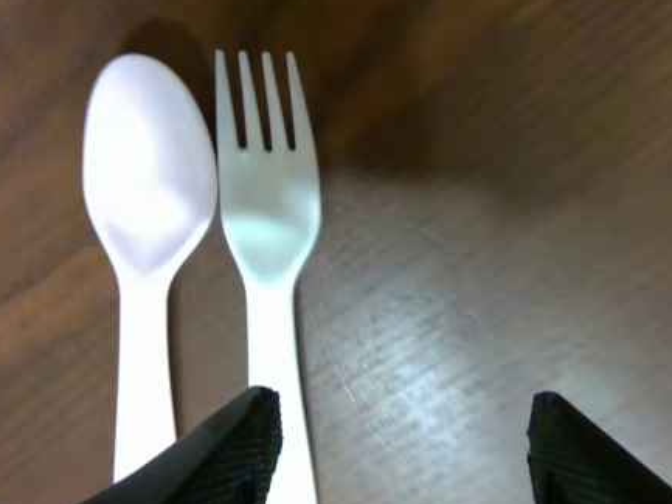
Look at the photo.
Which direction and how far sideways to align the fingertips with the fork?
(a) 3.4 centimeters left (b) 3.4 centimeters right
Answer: a
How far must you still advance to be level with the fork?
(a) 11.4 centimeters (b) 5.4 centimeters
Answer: b
